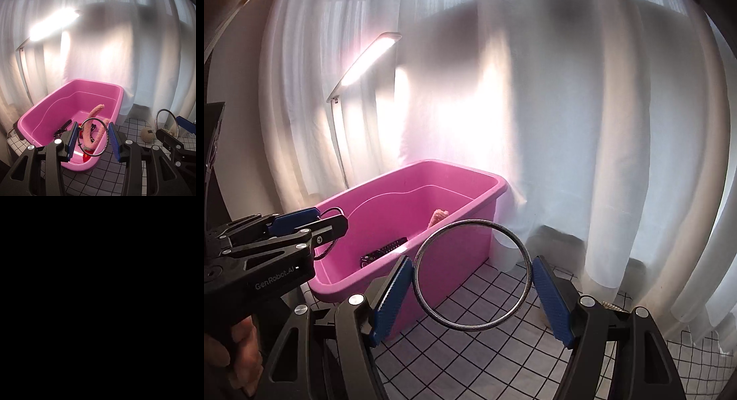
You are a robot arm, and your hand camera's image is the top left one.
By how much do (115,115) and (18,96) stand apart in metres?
0.48

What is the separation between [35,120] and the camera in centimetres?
24.5

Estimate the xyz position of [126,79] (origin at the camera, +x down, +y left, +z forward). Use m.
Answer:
(-0.069, -0.108, 0.330)

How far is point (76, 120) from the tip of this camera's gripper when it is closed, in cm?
34.0

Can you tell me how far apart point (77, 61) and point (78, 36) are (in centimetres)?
11.6

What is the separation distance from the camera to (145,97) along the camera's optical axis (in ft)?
1.35

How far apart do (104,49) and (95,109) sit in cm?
25.1

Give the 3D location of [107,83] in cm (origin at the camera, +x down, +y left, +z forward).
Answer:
(-6.5, -4.2, 40.1)

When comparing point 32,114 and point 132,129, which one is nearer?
point 32,114

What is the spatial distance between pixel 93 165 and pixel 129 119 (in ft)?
1.26

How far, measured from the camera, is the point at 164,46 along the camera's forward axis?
24.0cm

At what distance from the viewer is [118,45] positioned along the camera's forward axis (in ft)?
0.95

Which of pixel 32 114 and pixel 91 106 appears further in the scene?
pixel 91 106

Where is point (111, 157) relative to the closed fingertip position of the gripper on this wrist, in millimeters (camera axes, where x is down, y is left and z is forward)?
(183, -58, 163)

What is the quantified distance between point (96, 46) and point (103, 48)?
35 mm

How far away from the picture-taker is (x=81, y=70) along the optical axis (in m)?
0.43

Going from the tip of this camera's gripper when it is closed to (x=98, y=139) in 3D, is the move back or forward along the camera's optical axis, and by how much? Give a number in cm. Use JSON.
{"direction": "forward", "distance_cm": 11.1}

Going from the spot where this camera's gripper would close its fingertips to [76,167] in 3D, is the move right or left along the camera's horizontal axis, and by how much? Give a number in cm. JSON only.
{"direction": "left", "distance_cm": 2.9}

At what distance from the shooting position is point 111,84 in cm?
38.8

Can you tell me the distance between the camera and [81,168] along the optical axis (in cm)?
11.6

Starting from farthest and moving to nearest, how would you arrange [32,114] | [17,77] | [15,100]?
[15,100] → [17,77] → [32,114]

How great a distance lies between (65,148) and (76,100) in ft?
1.33

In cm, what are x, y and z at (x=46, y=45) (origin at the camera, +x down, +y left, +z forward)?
(-26.7, 25.8, 35.9)

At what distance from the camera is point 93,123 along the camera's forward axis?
43.9cm

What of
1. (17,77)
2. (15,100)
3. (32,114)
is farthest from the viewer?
(15,100)

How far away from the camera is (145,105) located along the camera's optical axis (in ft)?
1.40

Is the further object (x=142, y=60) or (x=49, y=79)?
(x=49, y=79)
